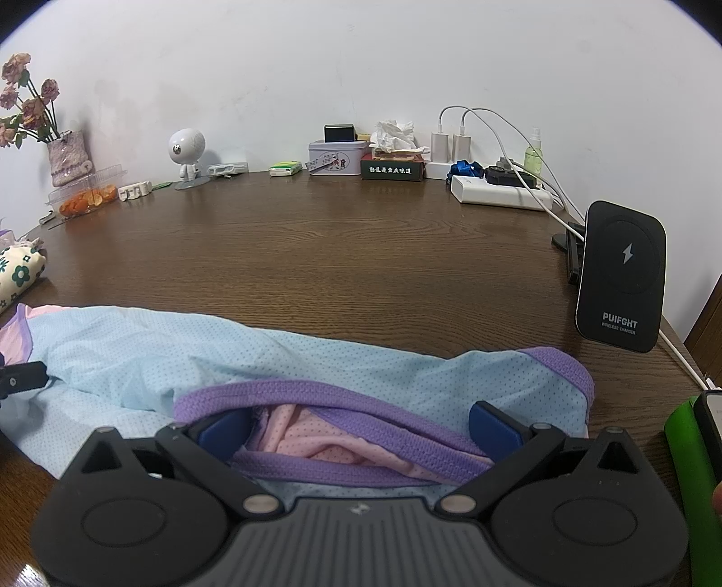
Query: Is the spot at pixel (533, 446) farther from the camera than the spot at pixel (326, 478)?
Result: No
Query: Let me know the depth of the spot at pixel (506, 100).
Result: 48.4 cm
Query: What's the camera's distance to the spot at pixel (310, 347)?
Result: 17.8 cm
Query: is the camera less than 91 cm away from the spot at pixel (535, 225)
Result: Yes
